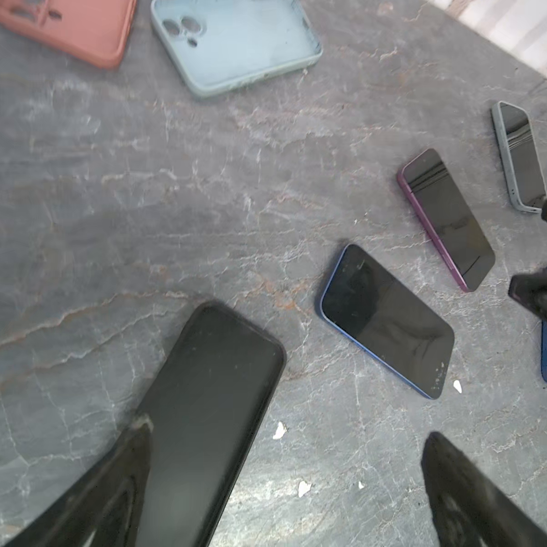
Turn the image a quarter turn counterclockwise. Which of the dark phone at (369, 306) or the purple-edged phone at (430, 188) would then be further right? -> the dark phone
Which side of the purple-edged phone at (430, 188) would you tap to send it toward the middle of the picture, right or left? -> right
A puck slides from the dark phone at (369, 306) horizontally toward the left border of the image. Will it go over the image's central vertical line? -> yes
